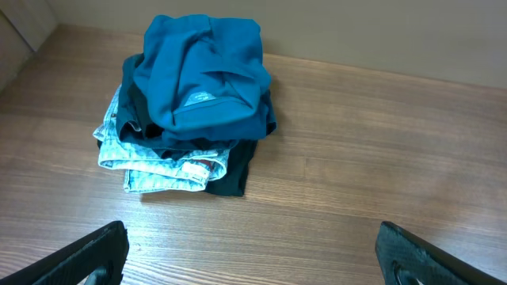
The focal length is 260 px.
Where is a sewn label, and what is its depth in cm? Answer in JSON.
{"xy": [191, 169], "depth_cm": 41.2}
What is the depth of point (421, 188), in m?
0.490
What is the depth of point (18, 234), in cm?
39.5
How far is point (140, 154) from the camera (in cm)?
40.7
